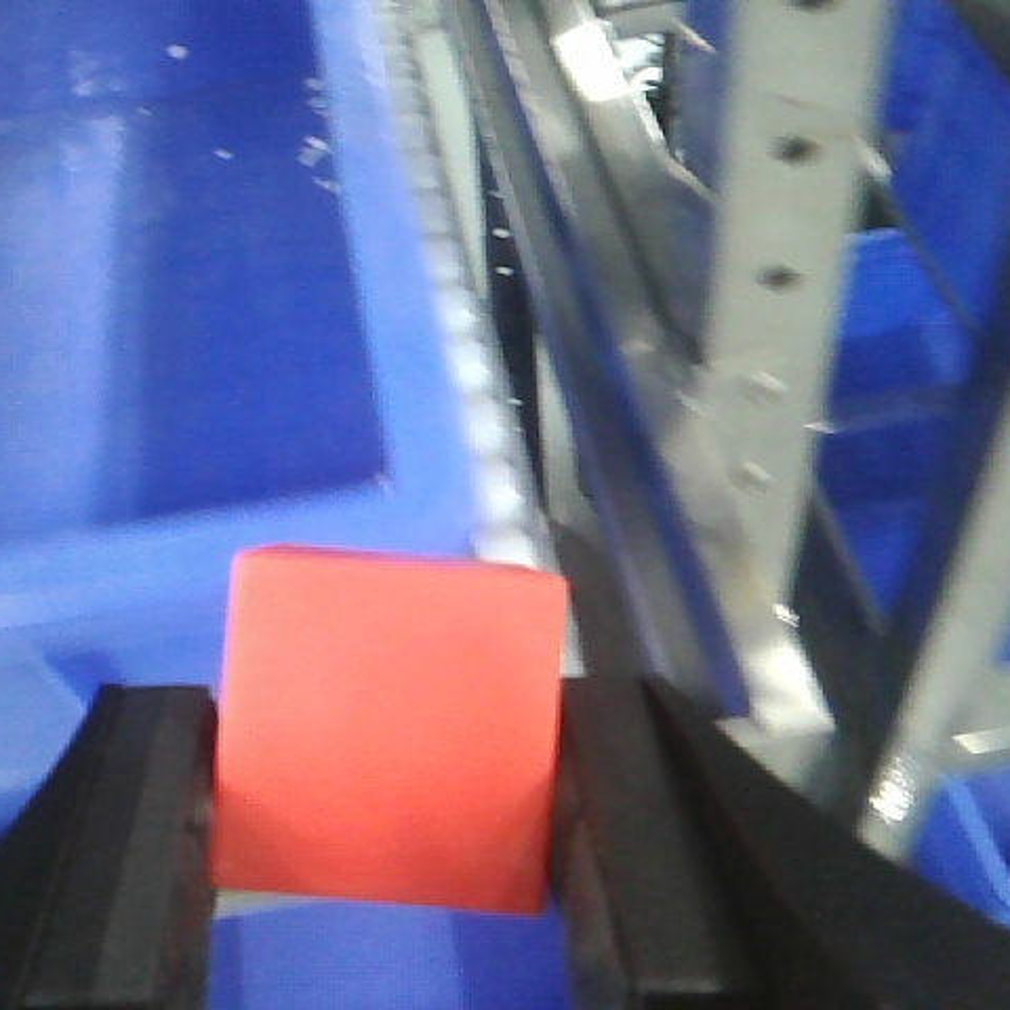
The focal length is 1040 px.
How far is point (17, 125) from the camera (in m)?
0.643
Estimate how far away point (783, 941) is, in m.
0.069
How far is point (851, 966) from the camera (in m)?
0.062
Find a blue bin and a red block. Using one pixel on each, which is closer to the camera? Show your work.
Blue bin: at (76, 314), depth ~ 53.5 cm
Red block: at (386, 752), depth ~ 10.4 cm
Comparison: 10.4 < 53.5
Answer: red block
